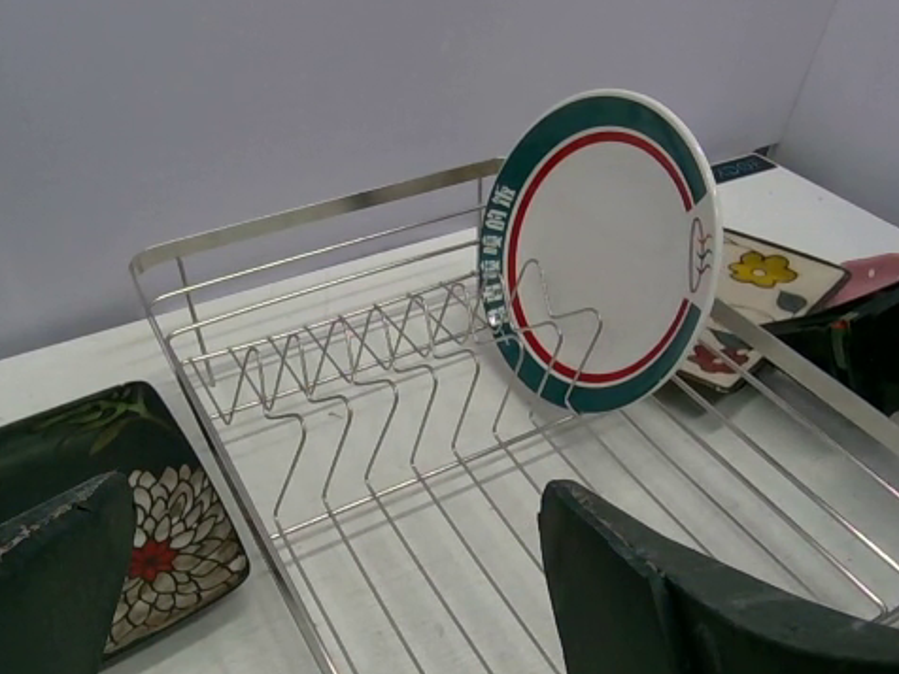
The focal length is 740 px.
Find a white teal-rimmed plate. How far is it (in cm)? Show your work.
Position in the image: (601, 255)
Opposite edges: (600, 91), (600, 412)
Size in pixels = 412 - 91 = 321 px
Real size ≈ 19.6 cm
Distance from the camera = focal length * real size / size in pixels = 740 * 19.6 / 321 = 45.2 cm
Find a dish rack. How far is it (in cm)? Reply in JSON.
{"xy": [320, 212], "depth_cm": 51.9}
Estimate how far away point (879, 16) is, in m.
0.704
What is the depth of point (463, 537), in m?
0.457
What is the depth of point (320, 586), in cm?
43.4
